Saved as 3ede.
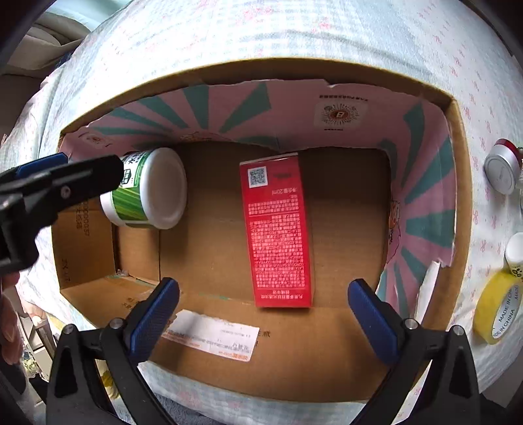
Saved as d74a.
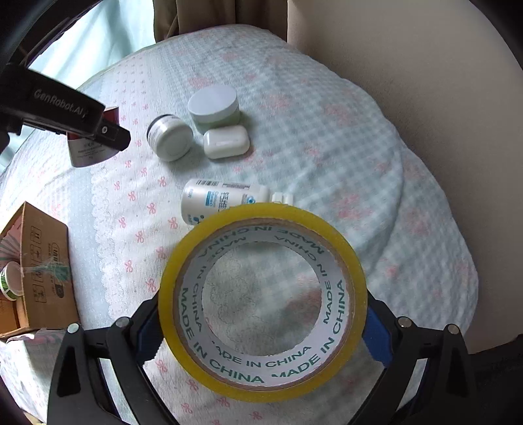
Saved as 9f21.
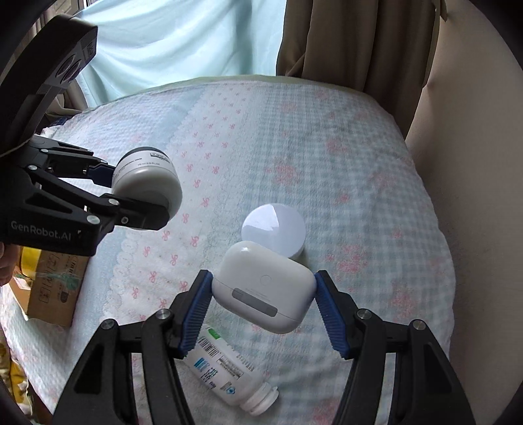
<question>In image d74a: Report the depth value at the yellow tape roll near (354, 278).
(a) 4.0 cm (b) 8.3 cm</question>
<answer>(b)</answer>
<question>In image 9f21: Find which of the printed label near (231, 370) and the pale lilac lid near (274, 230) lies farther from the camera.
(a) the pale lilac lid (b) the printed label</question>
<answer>(a)</answer>
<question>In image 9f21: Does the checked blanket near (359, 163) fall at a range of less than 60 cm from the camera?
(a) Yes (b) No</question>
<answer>(a)</answer>
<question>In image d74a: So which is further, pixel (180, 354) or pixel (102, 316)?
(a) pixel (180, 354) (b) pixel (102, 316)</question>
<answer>(b)</answer>
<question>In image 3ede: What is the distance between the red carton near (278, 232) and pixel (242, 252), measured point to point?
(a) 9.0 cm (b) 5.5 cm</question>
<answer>(b)</answer>
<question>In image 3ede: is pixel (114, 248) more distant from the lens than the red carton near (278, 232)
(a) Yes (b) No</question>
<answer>(a)</answer>
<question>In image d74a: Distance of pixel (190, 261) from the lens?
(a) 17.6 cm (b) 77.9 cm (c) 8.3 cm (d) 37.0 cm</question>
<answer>(c)</answer>
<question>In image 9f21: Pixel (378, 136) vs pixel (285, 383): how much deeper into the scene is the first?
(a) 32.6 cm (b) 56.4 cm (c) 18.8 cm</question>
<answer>(c)</answer>
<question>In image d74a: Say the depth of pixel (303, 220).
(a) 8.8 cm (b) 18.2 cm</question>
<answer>(a)</answer>
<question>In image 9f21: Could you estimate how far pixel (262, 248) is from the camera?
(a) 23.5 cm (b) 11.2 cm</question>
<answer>(b)</answer>
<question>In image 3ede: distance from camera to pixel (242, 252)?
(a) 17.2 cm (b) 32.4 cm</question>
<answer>(a)</answer>
